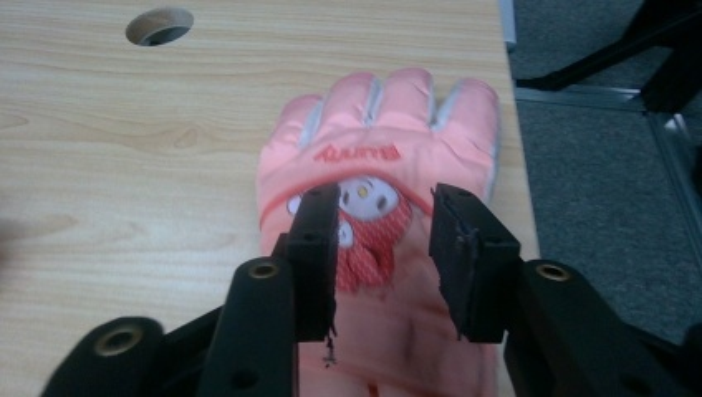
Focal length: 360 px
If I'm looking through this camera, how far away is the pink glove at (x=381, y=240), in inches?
4 inches.
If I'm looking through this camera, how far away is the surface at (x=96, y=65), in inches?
10 inches.
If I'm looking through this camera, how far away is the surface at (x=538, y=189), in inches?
34 inches.
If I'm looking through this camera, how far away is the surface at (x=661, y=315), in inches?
28 inches.
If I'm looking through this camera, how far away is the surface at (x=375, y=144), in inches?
5 inches.
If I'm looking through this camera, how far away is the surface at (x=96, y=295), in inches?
6 inches.
